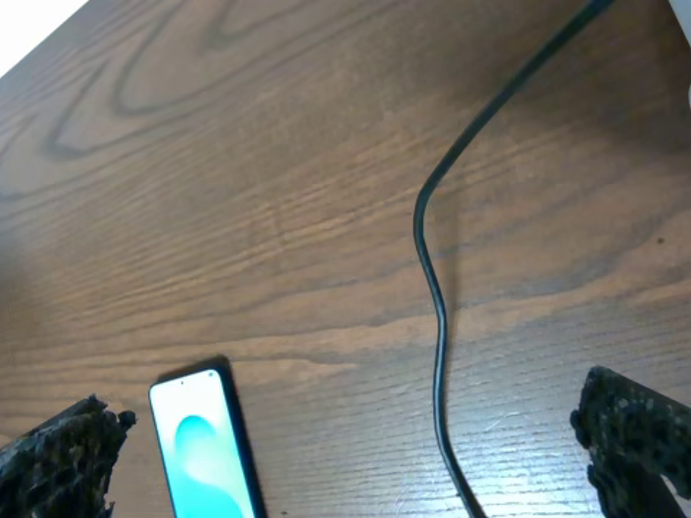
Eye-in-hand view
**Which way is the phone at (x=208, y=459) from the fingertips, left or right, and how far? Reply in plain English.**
The left/right gap between the gripper fingers and the phone at (x=208, y=459) measures 8.2 cm left.

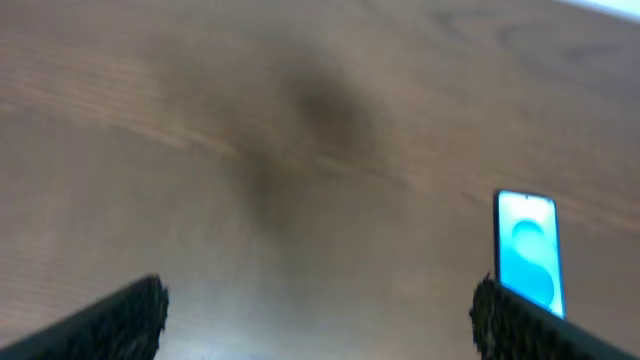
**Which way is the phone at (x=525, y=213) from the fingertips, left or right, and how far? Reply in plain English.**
The left/right gap between the gripper fingers and the phone at (x=525, y=213) measures 23.2 cm right.

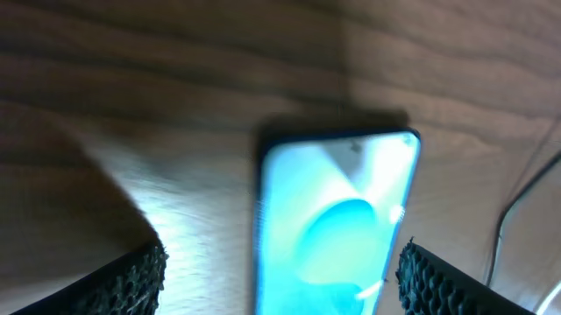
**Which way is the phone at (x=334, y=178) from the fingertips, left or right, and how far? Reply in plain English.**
The left/right gap between the gripper fingers and the phone at (x=334, y=178) measures 2.1 cm right.

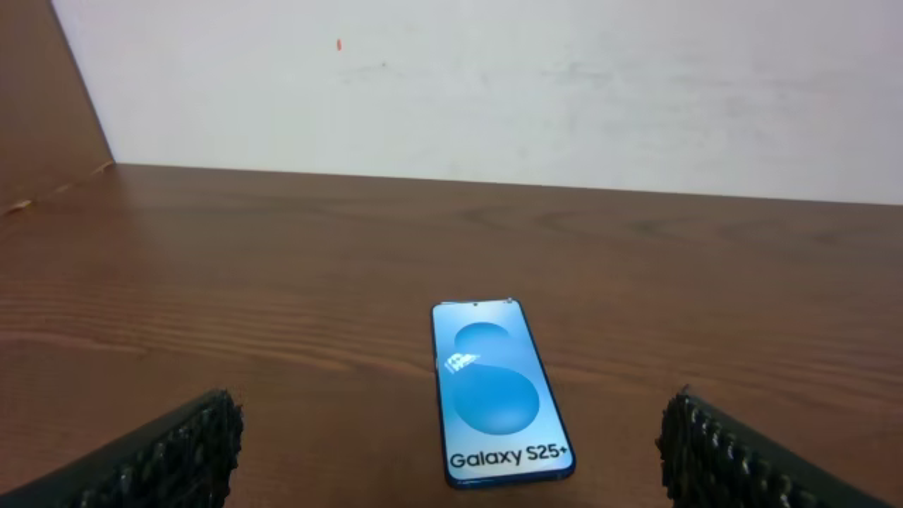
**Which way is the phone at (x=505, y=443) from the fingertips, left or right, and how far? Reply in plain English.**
The left/right gap between the gripper fingers and the phone at (x=505, y=443) measures 3.1 cm right.

